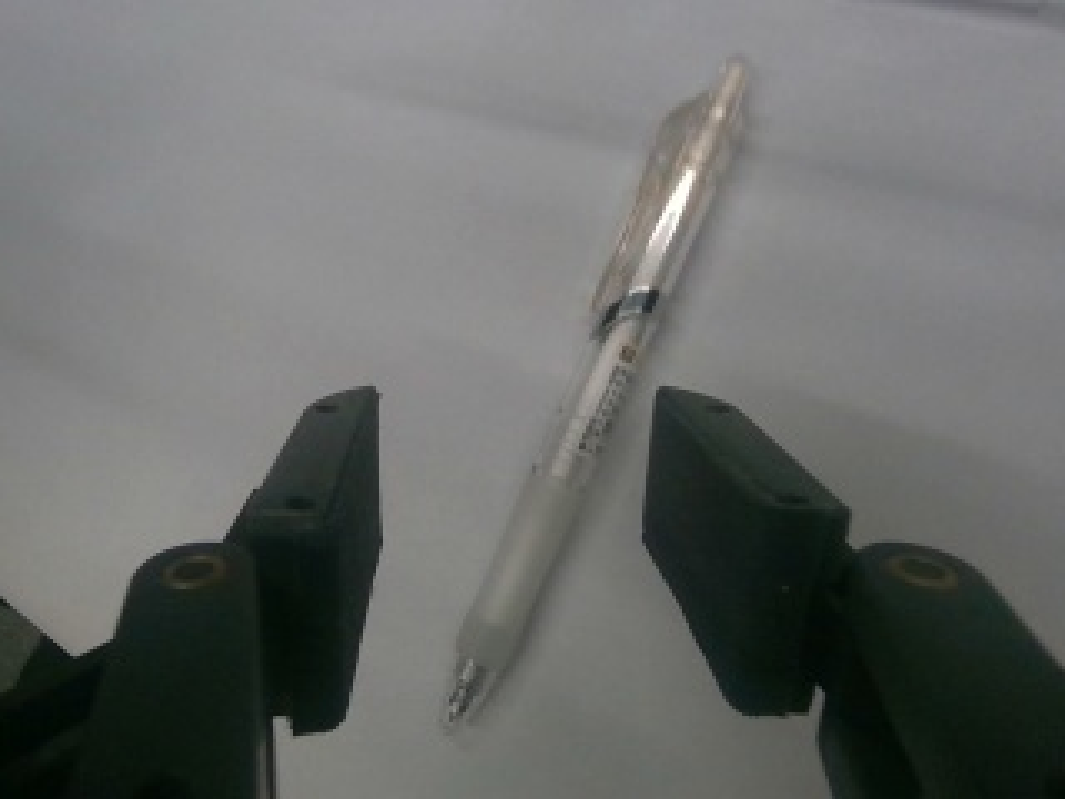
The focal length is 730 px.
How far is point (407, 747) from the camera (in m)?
0.15
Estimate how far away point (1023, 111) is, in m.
0.14
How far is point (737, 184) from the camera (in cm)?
15.3
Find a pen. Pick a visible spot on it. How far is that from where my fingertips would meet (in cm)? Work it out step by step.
Where the fingertips would meet: at (496, 441), depth ≈ 11.2 cm
Pen: at (690, 151), depth ≈ 15.3 cm
Forward = object depth − fingertip depth = 15.3 − 11.2 = 4.1 cm
Right of the fingertips ≈ 4.5 cm
Down from the fingertips ≈ -5.9 cm
Total distance = √(forward² + right² + down²) = √(4.1² + 4.5² + (-5.9)²) = 8.5 cm
